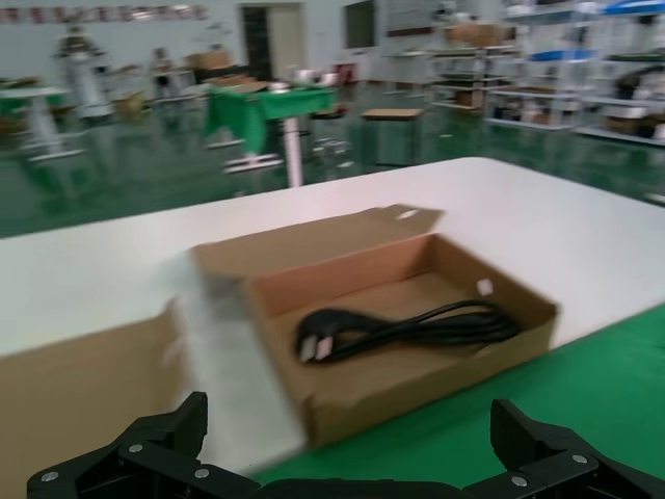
In this image, the depth of pixel (567, 100) is roughly 4.07 m.
The camera sees pixel (573, 298) at a depth of 0.42 m.
Straight-line distance, pixel (594, 64) to pixel (560, 378): 4.68 m.
The distance from the camera to pixel (560, 378) is 0.33 m.
Of pixel (250, 390) and pixel (432, 90), nearest the camera position is pixel (250, 390).
In camera coordinates, pixel (127, 111) has a depth of 5.97 m.
